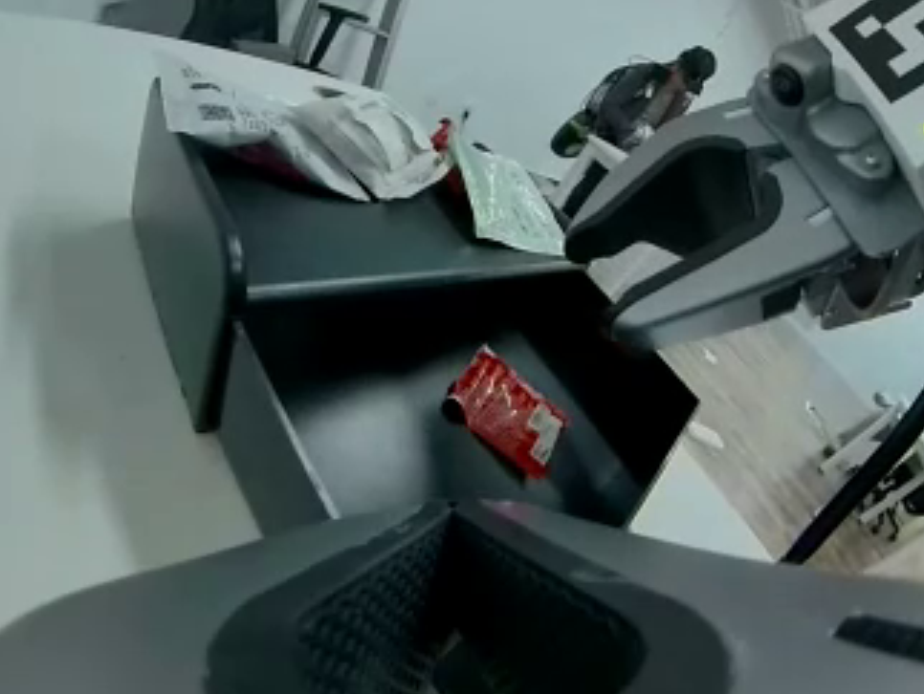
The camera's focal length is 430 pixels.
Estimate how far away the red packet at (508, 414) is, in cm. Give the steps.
True size ≈ 6.5 cm
Edge pixels: (461, 376), (552, 450)
Apparent size = √((552 − 461)² + (450 − 376)²) = 117 px
Depth = focal length × true size / apparent size = 430 × 6.5 / 117 = 23.9 cm
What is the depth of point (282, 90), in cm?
47.0
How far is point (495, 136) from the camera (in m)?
3.119
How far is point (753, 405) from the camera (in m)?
2.751
